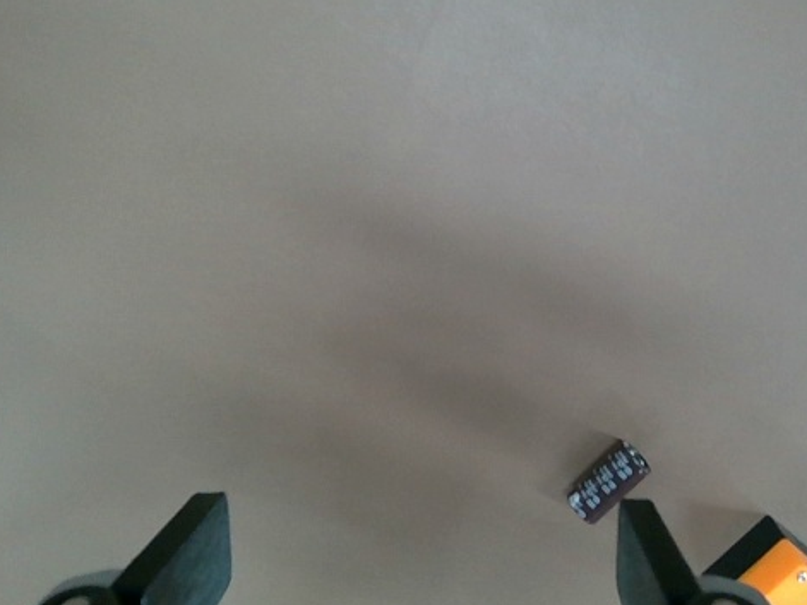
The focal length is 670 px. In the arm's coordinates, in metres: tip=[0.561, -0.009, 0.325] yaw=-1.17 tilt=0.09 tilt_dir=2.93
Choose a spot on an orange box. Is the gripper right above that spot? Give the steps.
Orange box: at (787, 588)
Spot straight below the gripper: (478, 268)
Error right in the picture: about 0.215 m
Error up in the picture: about -0.218 m
Picture right, in the arm's axes = (cos(yaw), sin(yaw)) = (cos(-1.17), sin(-1.17)) = (0.390, -0.921)
Picture up, in the arm's axes = (-sin(yaw), cos(yaw)) = (0.921, 0.390)
Move = error right * picture right + error up * picture up = 0.215 * (0.390, -0.921) + (-0.218) * (0.921, 0.390) = (-0.117, -0.283) m
New position = tip + move = (0.561, -0.009) + (-0.117, -0.283) = (0.444, -0.292) m
Distance to move = sqrt((-0.117)^2 + (-0.283)^2) = 0.306 m
Lined up (within 0.02 m)? 0.306 >= 0.02, so no
